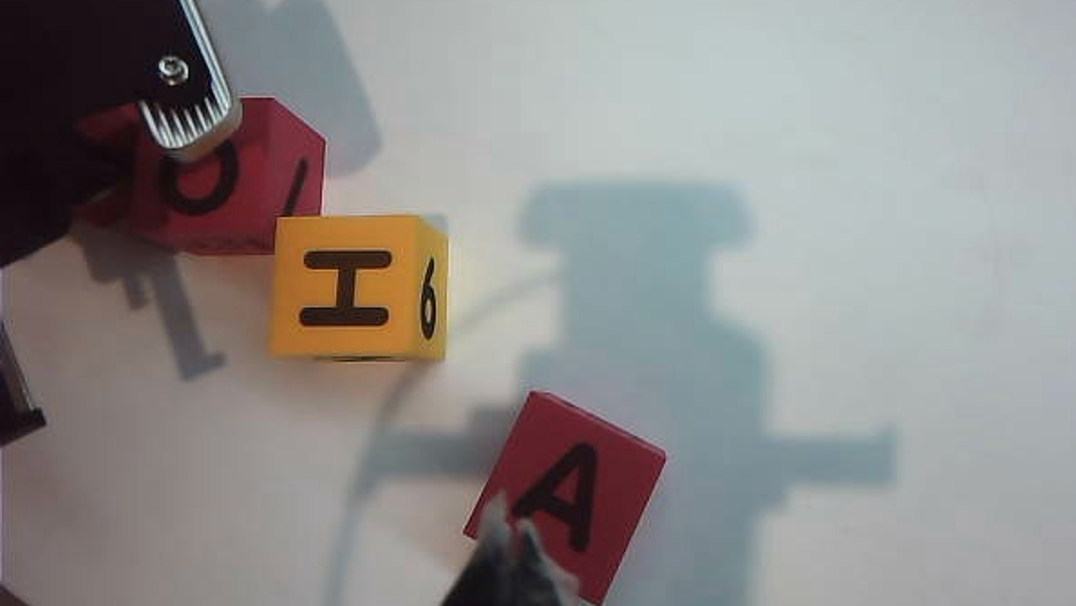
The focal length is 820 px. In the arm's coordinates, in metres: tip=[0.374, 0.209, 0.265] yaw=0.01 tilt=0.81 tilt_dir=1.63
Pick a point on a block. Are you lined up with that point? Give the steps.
Block: pixel (575, 494)
Where the gripper would land, going straight down: (598, 484)
Offset right in the picture ≈ -0.007 m
Offset up in the picture ≈ -0.004 m
Picture right, in the arm's axes = (cos(yaw), sin(yaw)) = (cos(0.01), sin(0.01)) = (1.000, 0.010)
Picture up, in the arm's axes = (-sin(yaw), cos(yaw)) = (-0.010, 1.000)
Move = offset right × picture right + offset up × picture up = -0.007 × (1.000, 0.010) + (-0.004) × (-0.010, 1.000) = (-0.007, -0.004) m
Target = tip + move = (0.374, 0.209) + (-0.007, -0.004) = (0.367, 0.205) m
Length of the move = √((-0.007)² + (-0.004)²) = 0.008 m
Lined up (within 0.02 m)? 0.008 < 0.02, so yes
